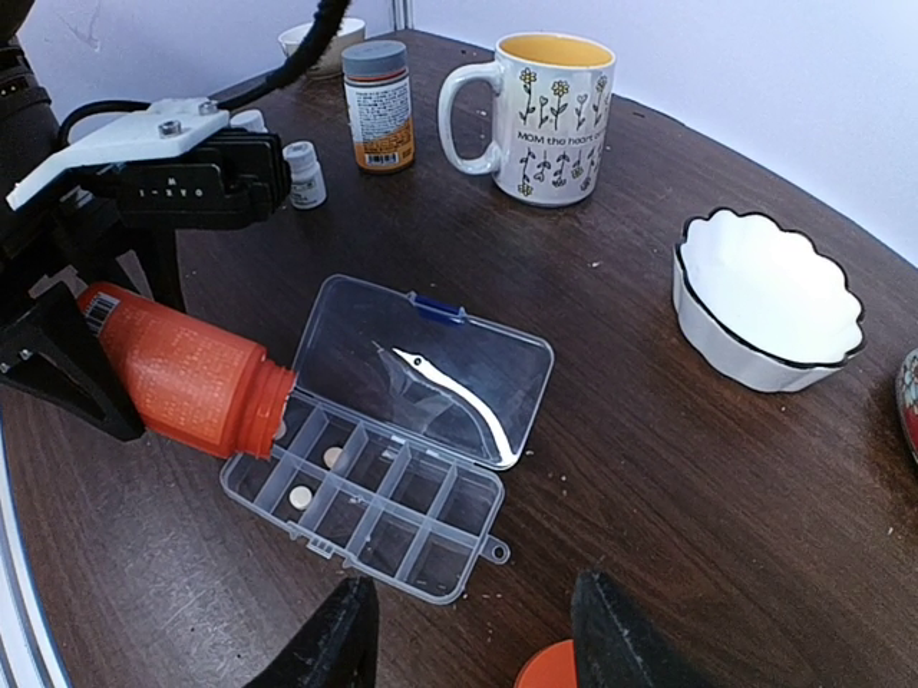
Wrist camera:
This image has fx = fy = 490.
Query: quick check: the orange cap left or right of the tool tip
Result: right
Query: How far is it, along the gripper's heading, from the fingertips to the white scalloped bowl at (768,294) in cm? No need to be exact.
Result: 22
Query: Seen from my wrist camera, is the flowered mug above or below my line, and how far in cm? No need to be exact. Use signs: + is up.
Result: +11
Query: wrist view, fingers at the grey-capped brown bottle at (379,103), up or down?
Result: up
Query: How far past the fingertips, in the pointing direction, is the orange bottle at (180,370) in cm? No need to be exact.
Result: 8
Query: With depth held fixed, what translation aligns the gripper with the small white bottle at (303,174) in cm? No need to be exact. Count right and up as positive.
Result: -13, +7
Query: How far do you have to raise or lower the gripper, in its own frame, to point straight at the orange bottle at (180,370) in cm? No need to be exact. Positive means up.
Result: +1
